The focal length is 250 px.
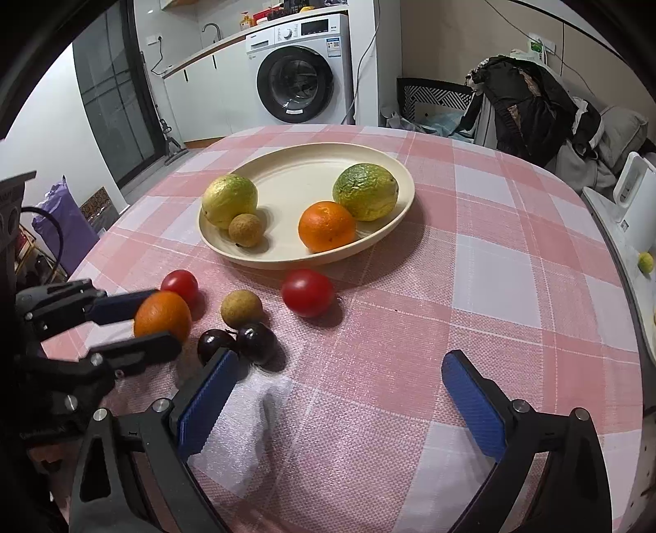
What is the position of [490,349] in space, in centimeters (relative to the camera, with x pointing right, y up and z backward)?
(9.5, -4.2, -13.3)

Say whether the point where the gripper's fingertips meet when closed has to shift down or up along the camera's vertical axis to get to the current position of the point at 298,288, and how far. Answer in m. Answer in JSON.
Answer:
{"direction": "up", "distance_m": 0.033}

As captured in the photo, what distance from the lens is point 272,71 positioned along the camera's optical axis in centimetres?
109.0

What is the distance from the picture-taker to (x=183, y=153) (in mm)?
2026

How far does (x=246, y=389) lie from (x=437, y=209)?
22.0 cm

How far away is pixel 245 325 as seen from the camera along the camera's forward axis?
0.447 feet

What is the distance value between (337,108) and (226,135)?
1.100m

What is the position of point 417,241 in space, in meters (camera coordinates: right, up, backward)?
(0.063, 0.033, -0.197)

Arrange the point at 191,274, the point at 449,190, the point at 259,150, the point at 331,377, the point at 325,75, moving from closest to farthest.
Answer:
the point at 331,377 < the point at 191,274 < the point at 449,190 < the point at 259,150 < the point at 325,75

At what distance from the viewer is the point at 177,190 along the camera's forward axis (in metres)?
0.320

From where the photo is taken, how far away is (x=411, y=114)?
5.148 feet

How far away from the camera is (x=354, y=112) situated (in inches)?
54.31

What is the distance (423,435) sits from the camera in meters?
0.108

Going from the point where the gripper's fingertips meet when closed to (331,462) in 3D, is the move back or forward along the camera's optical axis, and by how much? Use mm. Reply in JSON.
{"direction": "back", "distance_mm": 26}

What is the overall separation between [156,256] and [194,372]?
15.7 cm

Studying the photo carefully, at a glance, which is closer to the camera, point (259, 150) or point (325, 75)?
point (259, 150)

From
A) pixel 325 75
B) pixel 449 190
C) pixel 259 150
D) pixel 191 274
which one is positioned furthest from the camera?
pixel 325 75

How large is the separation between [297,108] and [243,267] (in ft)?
5.101

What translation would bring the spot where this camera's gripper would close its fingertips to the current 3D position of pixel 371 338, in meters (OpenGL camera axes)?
(0.018, 0.003, -0.019)

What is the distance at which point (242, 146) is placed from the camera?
0.400 m

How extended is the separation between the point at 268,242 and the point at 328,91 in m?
1.483

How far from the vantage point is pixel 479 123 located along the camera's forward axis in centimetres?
92.2

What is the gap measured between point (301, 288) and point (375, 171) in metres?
0.105

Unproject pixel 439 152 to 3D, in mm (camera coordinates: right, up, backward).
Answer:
(147, 192, -313)

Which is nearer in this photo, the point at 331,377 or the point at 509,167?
the point at 331,377

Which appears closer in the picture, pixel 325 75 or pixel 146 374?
pixel 146 374

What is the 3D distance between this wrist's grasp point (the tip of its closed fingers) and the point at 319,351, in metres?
0.020
